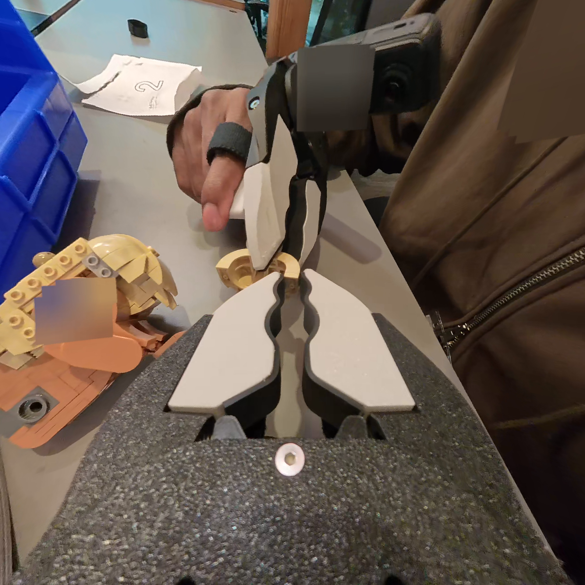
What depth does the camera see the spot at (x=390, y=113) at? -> Looks like 17.6 centimeters.
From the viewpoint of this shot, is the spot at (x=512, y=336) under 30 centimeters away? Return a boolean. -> True
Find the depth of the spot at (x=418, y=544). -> Roughly 3.9 centimeters.
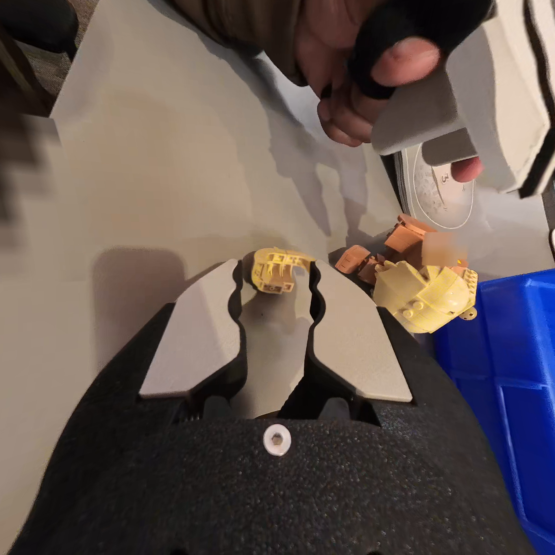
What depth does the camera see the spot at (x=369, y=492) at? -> Looks like 4.3 centimeters.
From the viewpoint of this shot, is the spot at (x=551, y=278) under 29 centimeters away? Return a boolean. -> True
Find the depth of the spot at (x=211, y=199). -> Roughly 16.5 centimeters.
